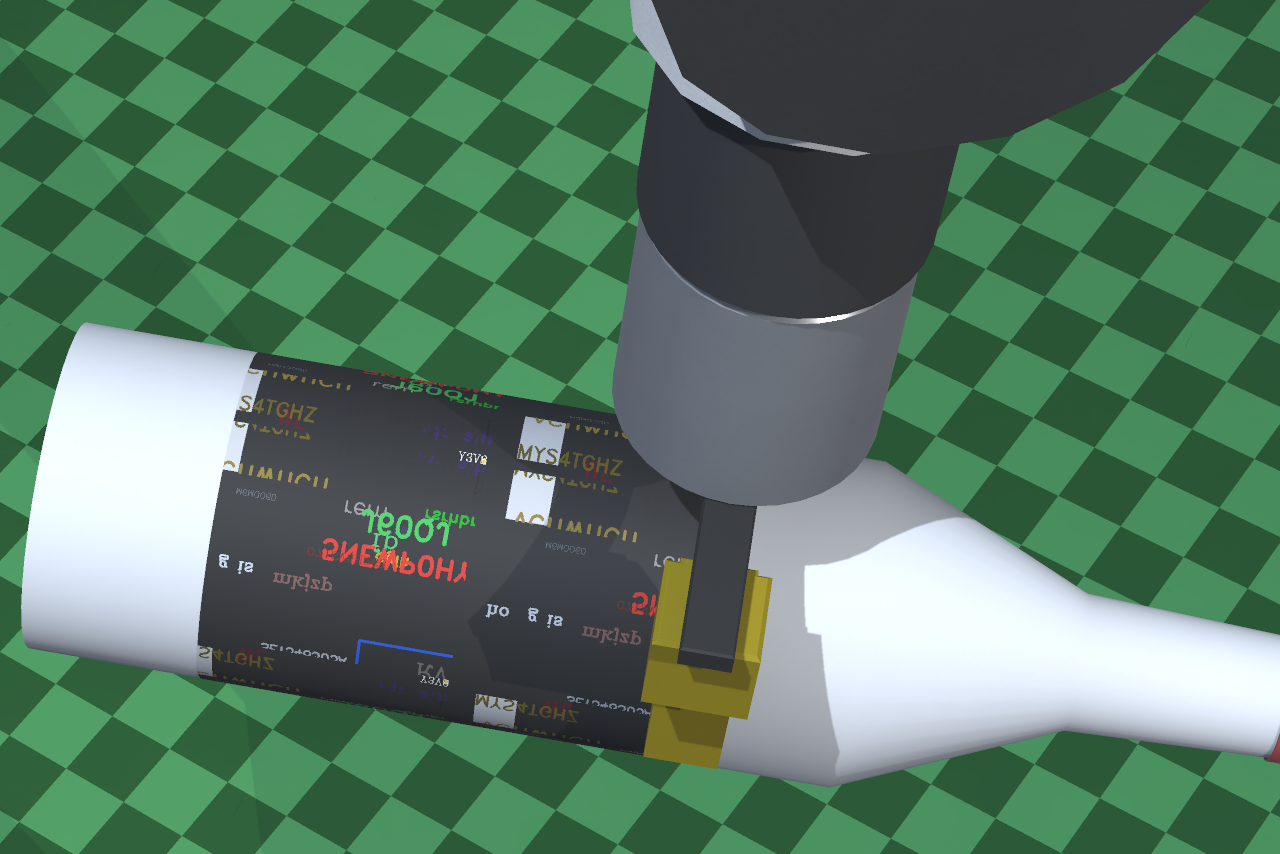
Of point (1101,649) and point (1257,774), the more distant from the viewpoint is point (1257,774).
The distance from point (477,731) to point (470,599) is 146 centimetres.
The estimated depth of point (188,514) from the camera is 89 centimetres.
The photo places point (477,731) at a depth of 235 centimetres.
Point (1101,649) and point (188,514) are 21 centimetres apart.
